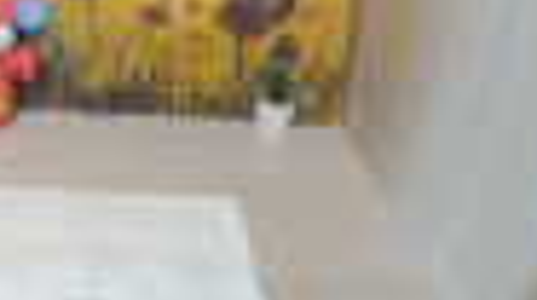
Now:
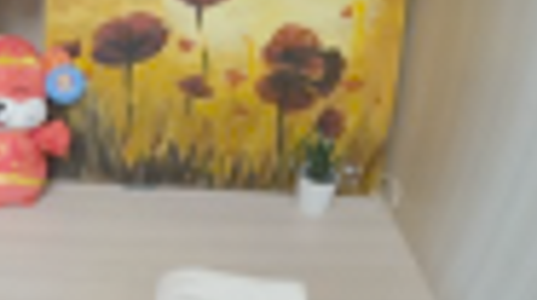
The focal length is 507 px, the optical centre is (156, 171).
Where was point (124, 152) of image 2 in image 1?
[88, 78]
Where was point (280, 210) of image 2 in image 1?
[239, 134]
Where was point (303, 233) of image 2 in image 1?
[262, 156]
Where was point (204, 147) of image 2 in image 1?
[165, 72]
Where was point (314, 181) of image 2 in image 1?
[272, 103]
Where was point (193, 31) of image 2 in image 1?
out of view
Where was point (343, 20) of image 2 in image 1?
out of view
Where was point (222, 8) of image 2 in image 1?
out of view
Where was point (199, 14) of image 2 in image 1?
out of view
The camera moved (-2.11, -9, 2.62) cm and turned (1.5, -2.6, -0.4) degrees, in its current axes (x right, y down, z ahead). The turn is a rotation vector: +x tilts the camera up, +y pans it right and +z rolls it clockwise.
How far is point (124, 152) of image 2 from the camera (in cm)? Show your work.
Same point in image 1: (88, 78)
Lens distortion: small
Without the rotation = (88, 78) rotated by (-1.5, 2.6, 0.4) degrees = (112, 92)
Shift in y = 92 - 152 = -60 px
Pixels from centre = 92 - 171 = -79 px
Depth = (focal length · move down - pixels from centre · move ahead) / shift = (507 · (-9) - (-79) · 2.62) / (-60) = (-4563 - (-206.98)) / (-60) = -4356.02 / (-60) = 72.6 cm
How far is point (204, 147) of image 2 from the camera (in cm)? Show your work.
Same point in image 1: (165, 72)
Lens distortion: small
Without the rotation = (165, 72) rotated by (-1.5, 2.6, 0.4) degrees = (189, 86)
Shift in y = 86 - 147 = -61 px
Pixels from centre = 86 - 171 = -85 px
Depth = (focal length · move down - pixels from centre · move ahead) / shift = (507 · (-9) - (-85) · 2.62) / (-61) = (-4563 - (-222.7)) / (-61) = -4340.3 / (-61) = 71.2 cm
